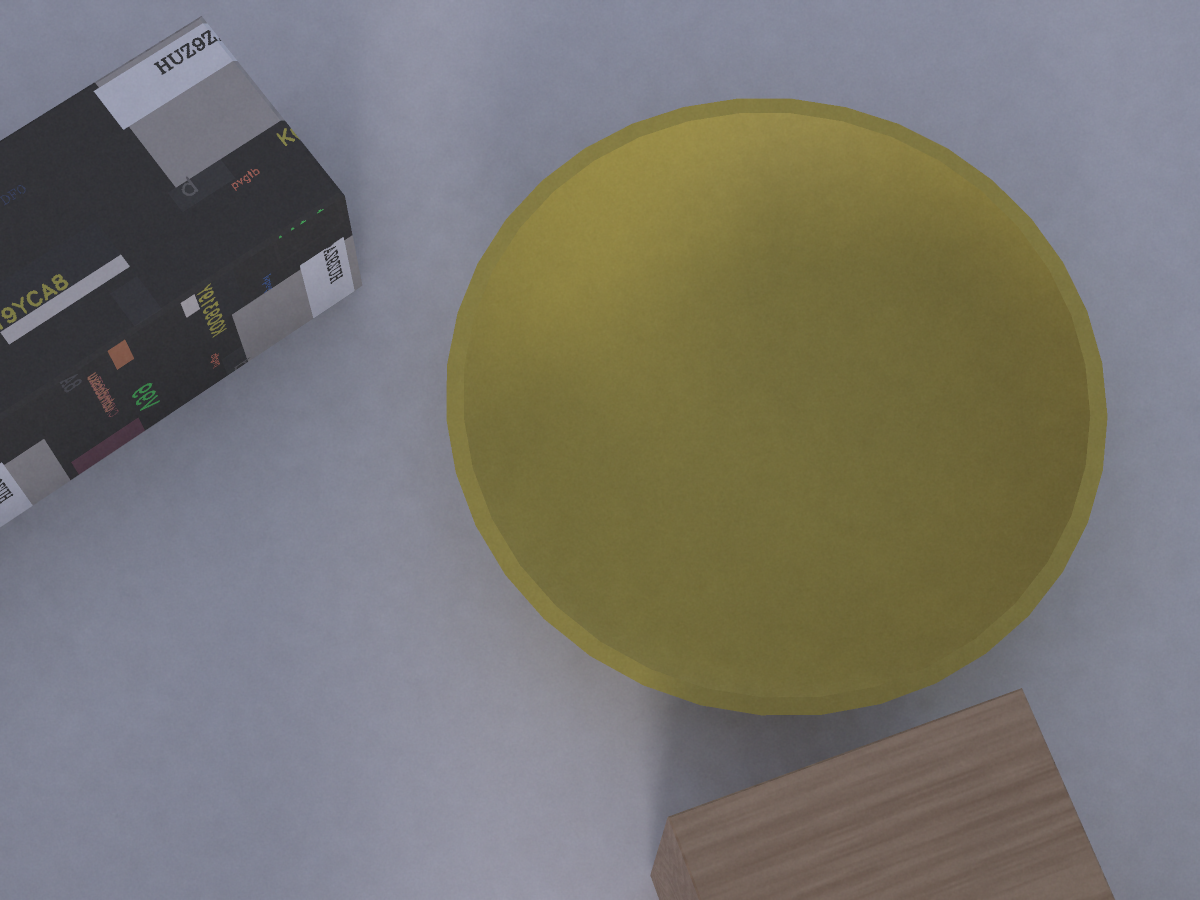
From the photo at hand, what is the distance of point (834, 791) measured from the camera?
0.31 meters

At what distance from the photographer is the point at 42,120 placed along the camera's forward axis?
14.51 inches

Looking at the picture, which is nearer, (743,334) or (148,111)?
(148,111)

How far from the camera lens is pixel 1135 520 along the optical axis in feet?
1.28

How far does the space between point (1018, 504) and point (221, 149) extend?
0.15 m

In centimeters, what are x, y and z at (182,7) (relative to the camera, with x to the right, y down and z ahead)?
(-8.2, -8.7, 42.1)

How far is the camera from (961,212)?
0.39m

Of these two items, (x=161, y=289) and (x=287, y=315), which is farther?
(x=287, y=315)

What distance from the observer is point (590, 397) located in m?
0.39

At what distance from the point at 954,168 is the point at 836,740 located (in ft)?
0.34

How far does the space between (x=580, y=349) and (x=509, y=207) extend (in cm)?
3.5

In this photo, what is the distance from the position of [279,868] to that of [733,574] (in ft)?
0.31

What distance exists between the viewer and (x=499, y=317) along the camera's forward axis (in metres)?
0.38

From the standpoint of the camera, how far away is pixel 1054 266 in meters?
0.38

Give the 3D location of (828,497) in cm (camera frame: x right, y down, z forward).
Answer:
(4.1, 0.9, 38.6)

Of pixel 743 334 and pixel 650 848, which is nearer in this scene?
pixel 650 848

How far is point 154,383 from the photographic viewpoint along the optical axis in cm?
37.7
